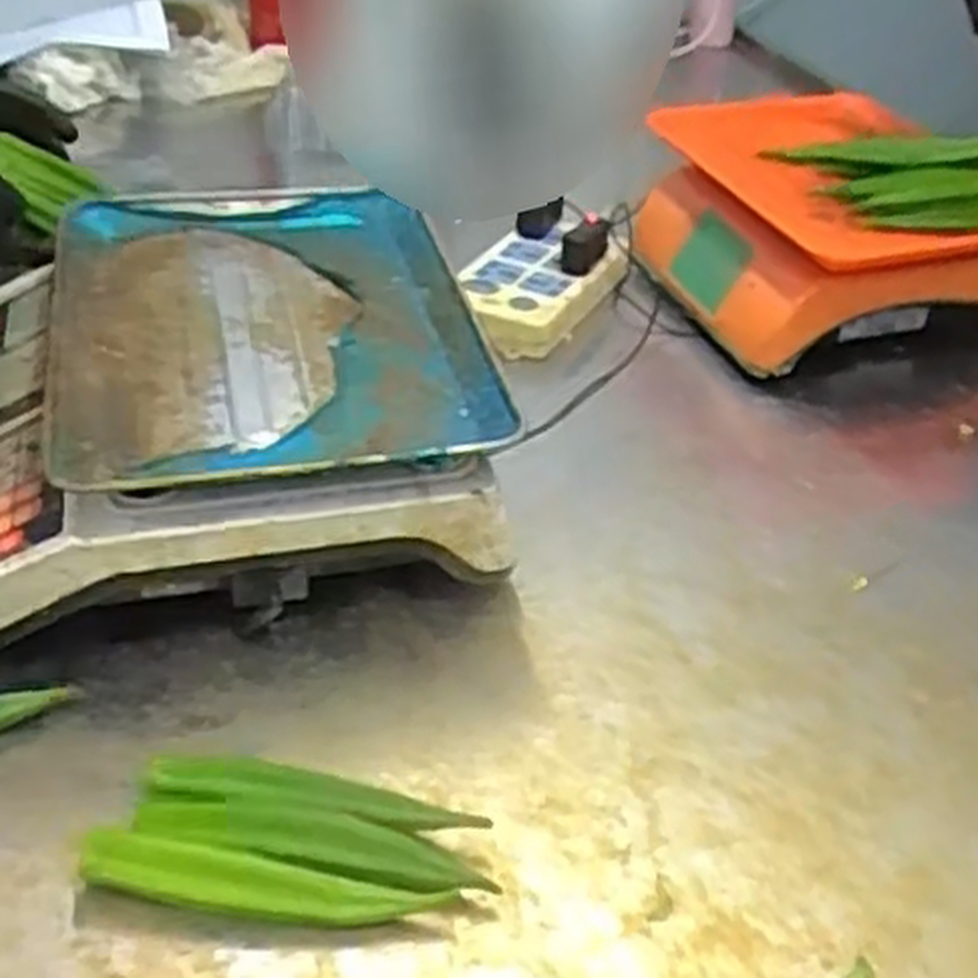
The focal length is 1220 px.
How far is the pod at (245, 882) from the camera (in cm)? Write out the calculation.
Edges: (83, 842), (440, 907)
Actual span ≈ 15.3 cm
Apparent span = √((440 − 83)² + (907 − 842)²) = 363 px
Depth = focal length × actual span / apparent span = 1220 × 15.3 / 363 = 51.4 cm
